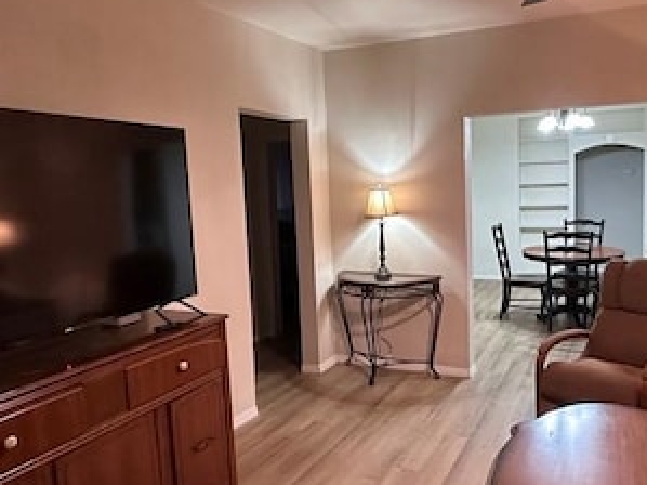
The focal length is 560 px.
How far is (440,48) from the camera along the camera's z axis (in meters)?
4.14

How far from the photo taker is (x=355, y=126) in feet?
14.8

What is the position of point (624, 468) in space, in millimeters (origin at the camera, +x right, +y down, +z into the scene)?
(1000, 744, 1736)

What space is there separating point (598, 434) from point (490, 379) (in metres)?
2.28

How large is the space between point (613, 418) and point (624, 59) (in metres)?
2.53

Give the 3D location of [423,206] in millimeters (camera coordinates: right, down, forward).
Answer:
(821, -285, 4368)

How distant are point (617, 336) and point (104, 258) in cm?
272

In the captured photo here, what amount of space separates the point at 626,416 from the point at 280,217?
388cm

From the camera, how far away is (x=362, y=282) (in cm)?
440

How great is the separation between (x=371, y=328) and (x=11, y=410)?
301 cm

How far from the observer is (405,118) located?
4326mm

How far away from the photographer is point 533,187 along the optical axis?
774 centimetres

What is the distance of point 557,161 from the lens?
298 inches

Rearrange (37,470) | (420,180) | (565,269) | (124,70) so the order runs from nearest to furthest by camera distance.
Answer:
(37,470), (124,70), (420,180), (565,269)

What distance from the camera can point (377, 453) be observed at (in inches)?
125

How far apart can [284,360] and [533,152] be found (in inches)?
193

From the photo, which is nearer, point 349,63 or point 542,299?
point 349,63

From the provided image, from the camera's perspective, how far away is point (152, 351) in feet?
7.83

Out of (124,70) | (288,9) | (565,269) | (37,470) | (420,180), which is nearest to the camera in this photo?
(37,470)

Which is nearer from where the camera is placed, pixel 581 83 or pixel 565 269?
pixel 581 83

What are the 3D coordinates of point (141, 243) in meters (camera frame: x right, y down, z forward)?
(-0.79, 0.00, 2.60)

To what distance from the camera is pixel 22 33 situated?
2510mm
